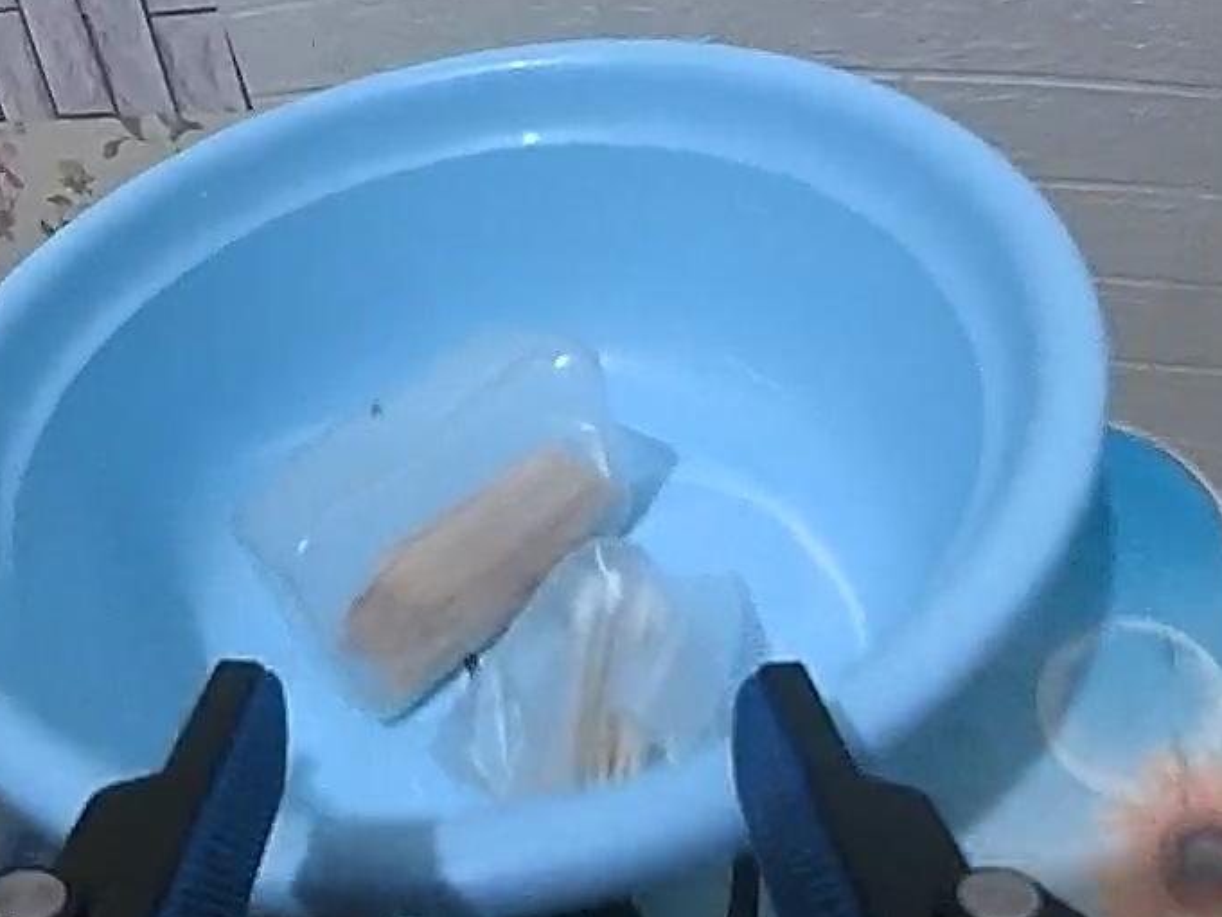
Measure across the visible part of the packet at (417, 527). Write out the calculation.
Physical span ≈ 10.6 cm
Opposite edges: (301, 623), (601, 376)
Span in the image = sqrt((601 - 301)^2 + (623 - 376)^2) = 389 px
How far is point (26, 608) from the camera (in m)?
0.205
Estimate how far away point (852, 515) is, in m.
0.260
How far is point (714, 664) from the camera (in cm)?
22.5
